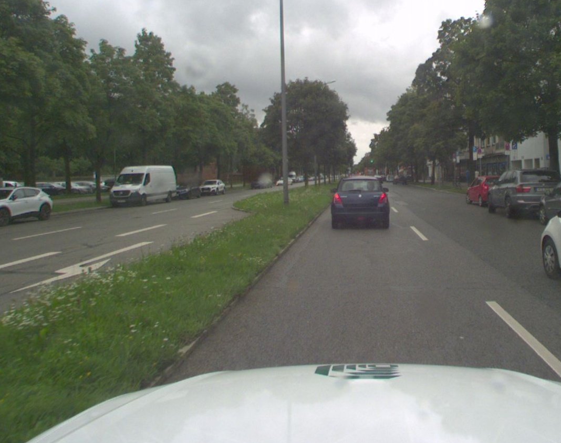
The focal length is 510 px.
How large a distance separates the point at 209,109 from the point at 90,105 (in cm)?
2028

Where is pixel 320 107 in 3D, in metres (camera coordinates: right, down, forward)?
(3.13, -8.37, 37.11)

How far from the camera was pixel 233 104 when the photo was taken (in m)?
62.3

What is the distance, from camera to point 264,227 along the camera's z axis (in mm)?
11467

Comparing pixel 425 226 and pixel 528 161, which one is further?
pixel 528 161

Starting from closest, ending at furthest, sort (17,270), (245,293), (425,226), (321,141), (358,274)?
(245,293), (358,274), (17,270), (425,226), (321,141)

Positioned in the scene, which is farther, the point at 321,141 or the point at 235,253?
the point at 321,141

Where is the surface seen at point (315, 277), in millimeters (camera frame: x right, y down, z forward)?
(569, 803, 7676)

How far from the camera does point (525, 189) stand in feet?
52.3

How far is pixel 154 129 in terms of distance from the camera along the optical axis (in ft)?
129

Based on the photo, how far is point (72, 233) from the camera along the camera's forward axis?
16.3 metres

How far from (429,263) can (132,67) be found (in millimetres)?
29324

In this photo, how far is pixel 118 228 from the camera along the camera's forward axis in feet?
56.7

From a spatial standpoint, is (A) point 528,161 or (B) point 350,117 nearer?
(B) point 350,117

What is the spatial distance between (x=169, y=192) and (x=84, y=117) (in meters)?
9.54

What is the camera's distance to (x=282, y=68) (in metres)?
17.2

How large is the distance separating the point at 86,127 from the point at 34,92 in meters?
5.29

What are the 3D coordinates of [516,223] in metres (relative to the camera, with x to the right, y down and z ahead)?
(7.35, 0.07, 14.99)

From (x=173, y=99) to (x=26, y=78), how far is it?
18.6 metres

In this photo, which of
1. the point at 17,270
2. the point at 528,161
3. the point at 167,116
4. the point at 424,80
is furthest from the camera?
the point at 528,161

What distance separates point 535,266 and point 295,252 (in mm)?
4432

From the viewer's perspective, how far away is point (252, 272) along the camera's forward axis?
728 cm

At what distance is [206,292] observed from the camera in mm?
5828
